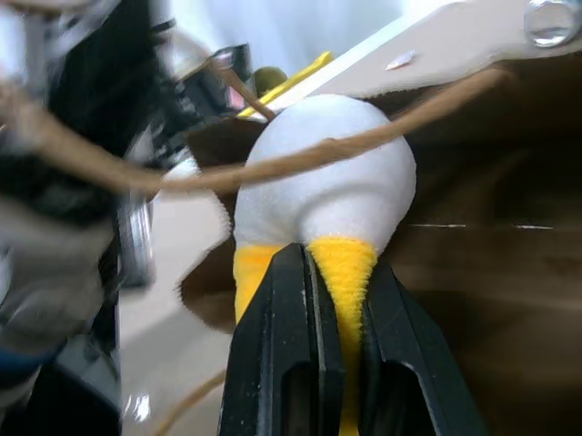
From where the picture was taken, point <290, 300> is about 2.6 inches away.
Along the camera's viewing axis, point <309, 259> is 3.0 inches out.
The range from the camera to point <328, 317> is 2.5 inches.
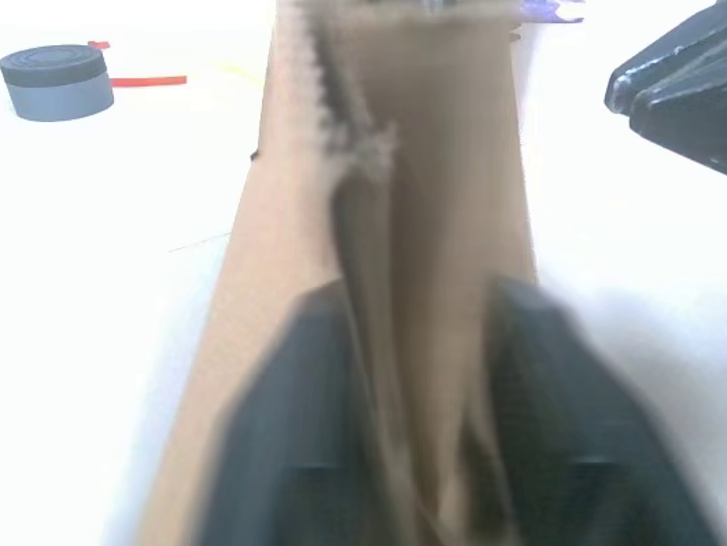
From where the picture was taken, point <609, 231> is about 10.1 inches away.
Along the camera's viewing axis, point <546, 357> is 2.7 inches out.
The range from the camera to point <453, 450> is 3.4 inches.
